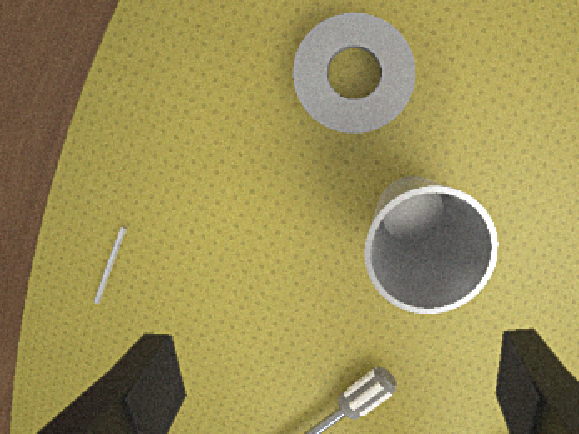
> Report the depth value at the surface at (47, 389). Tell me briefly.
Approximately 38.5 centimetres.
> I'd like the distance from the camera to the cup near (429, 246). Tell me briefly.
Looks like 29.3 centimetres.
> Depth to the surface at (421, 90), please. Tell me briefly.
About 28.3 centimetres from the camera.
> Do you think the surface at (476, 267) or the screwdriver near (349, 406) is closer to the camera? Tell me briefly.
Looks like the surface at (476, 267).
